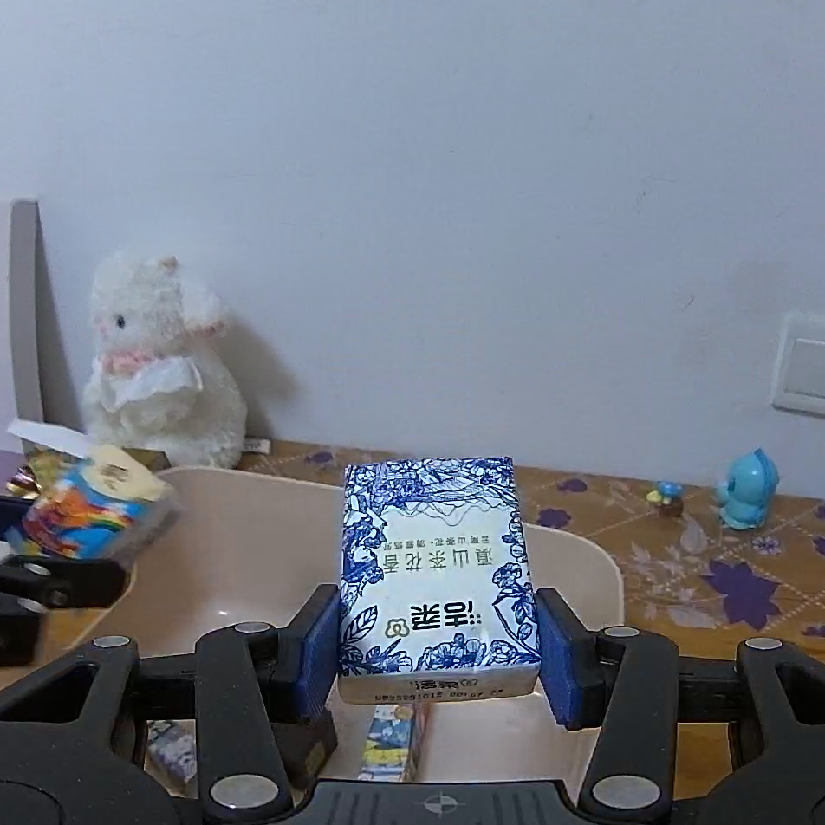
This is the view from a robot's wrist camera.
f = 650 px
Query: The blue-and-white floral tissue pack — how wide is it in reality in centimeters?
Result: 4.0
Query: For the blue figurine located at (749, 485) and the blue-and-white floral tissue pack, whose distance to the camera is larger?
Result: blue figurine
